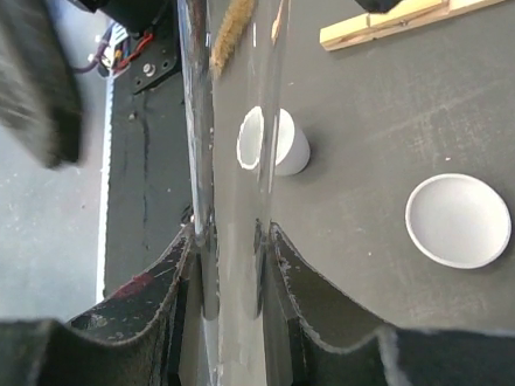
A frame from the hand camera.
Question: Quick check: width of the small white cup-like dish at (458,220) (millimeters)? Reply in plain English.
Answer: The true width of the small white cup-like dish at (458,220) is 53 mm.

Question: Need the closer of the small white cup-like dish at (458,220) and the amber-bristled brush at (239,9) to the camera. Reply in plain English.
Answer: Of the amber-bristled brush at (239,9) and the small white cup-like dish at (458,220), the one nearer the lens is the amber-bristled brush.

